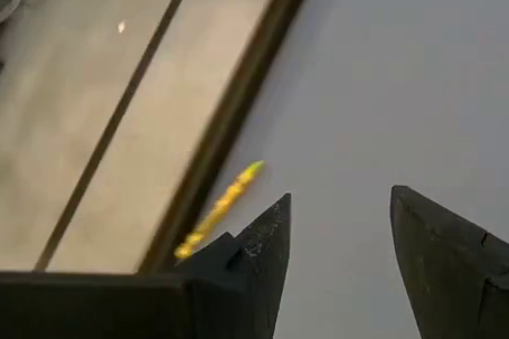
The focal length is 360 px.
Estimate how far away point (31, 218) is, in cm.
168.7
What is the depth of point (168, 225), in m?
0.28
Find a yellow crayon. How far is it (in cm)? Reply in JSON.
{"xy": [223, 205], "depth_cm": 27.4}
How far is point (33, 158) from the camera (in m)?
1.81
